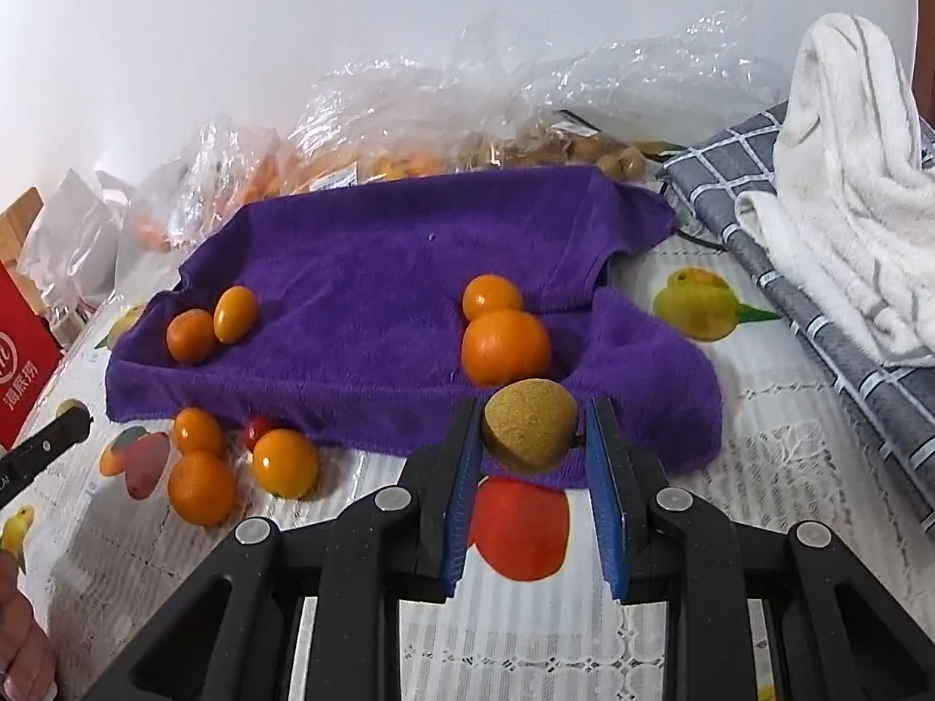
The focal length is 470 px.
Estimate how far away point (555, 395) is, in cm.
11.5
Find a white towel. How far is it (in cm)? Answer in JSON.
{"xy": [899, 247], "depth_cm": 17.8}
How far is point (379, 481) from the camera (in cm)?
19.7
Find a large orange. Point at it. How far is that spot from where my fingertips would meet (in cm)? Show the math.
Where the fingertips would meet: pixel (537, 420), depth ≈ 12.9 cm
Large orange: pixel (505, 346), depth ≈ 20.5 cm
Forward = object depth - fingertip depth = 20.5 - 12.9 = 7.6 cm
Right of the fingertips ≈ -1.4 cm
Down from the fingertips ≈ -1.3 cm
Distance = √(forward² + right² + down²) = √(7.6² + (-1.4)² + (-1.3)²) = 7.8 cm
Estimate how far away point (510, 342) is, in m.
0.205
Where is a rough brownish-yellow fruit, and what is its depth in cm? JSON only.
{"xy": [530, 421], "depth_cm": 10.8}
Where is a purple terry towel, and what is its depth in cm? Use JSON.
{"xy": [358, 278], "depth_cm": 31.3}
